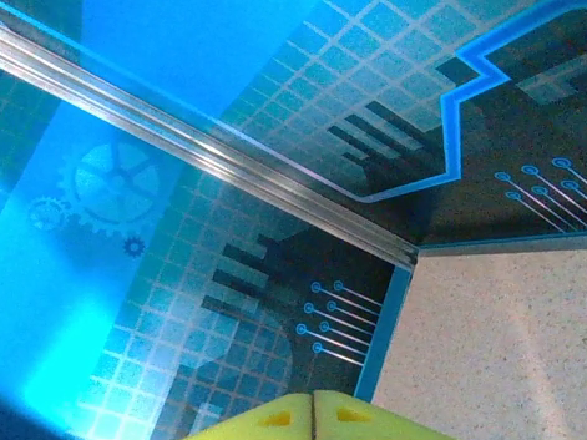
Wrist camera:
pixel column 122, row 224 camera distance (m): 0.707
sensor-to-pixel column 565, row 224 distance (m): 0.579
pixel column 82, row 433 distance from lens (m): 0.656
